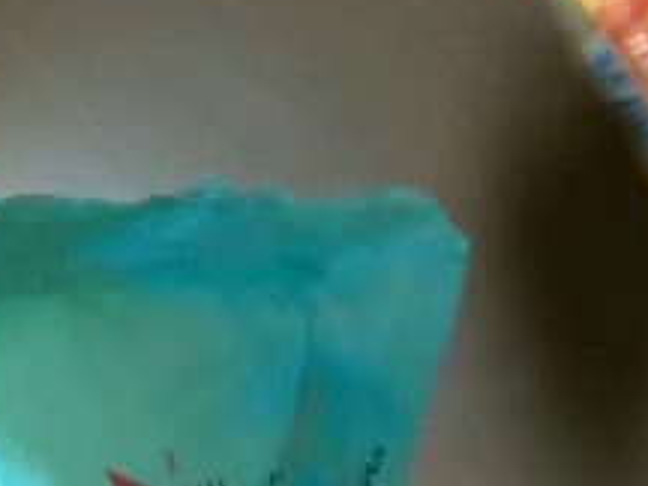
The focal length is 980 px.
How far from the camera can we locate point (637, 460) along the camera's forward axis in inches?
8.52

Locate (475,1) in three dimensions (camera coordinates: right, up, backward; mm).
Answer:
(30, 49, -213)

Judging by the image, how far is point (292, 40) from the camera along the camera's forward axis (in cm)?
21.4

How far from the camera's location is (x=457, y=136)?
0.214 metres

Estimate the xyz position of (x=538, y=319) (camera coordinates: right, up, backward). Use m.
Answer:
(0.044, -0.016, -0.216)

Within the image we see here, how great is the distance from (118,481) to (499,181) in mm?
154

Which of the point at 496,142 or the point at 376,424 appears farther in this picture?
the point at 496,142

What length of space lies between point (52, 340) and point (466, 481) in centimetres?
15.6

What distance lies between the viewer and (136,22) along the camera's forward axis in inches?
8.50

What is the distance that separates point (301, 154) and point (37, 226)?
4.99 inches

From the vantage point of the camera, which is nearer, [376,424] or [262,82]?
[376,424]

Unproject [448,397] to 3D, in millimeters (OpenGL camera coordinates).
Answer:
(26, -34, -217)

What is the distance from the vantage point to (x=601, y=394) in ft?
0.709

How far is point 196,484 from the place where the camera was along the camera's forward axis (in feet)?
0.245

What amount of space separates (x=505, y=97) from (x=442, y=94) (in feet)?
0.041

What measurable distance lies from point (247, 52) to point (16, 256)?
135 millimetres

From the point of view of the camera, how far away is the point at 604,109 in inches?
8.39

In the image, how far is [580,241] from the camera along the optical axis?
8.45 inches

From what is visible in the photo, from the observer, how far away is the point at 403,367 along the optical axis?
4.24 inches

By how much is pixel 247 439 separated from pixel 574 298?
147 millimetres
